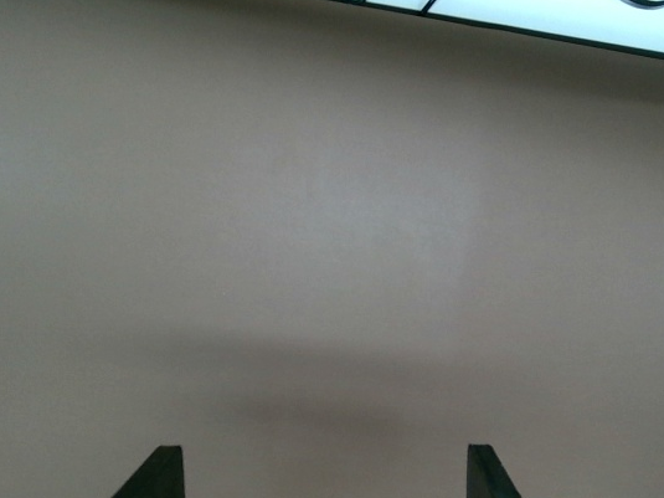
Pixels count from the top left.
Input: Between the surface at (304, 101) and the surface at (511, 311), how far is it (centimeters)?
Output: Straight line: 34.8 cm.
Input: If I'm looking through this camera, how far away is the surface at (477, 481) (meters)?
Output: Somewhere near 0.129 m.
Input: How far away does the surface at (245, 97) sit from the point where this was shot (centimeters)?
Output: 57.5 cm or so.
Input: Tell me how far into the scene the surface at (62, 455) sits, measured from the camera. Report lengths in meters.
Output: Looks like 0.559 m.
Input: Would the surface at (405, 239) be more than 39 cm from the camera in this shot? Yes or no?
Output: yes
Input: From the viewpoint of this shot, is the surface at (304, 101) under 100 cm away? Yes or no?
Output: yes
